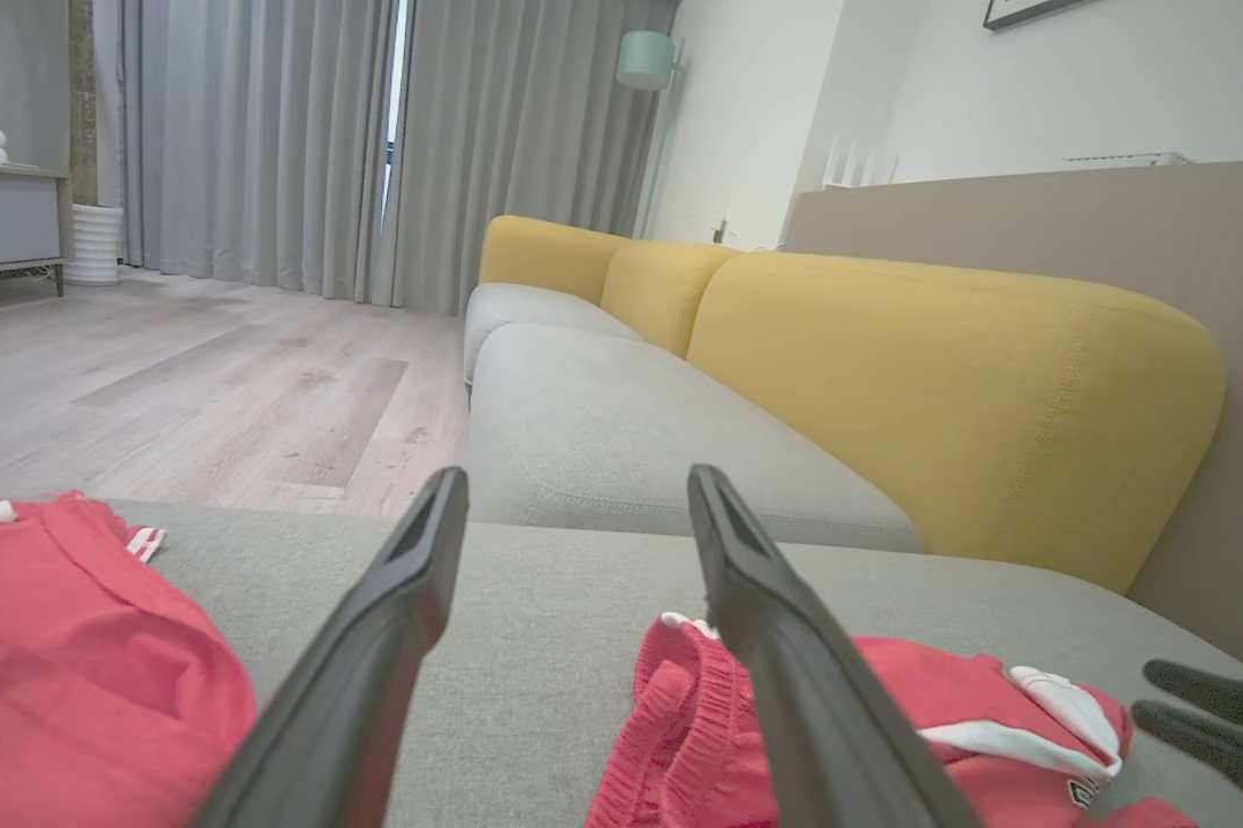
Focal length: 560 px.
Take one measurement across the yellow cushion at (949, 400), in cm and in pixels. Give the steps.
Physical size ≈ 39.9 cm
Endpoints: (921, 536), (977, 271)
Apparent size = √((977 - 921)² + (536 - 271)²) = 271 px
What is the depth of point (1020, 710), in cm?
26.1
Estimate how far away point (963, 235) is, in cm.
115.4
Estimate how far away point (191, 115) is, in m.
2.93
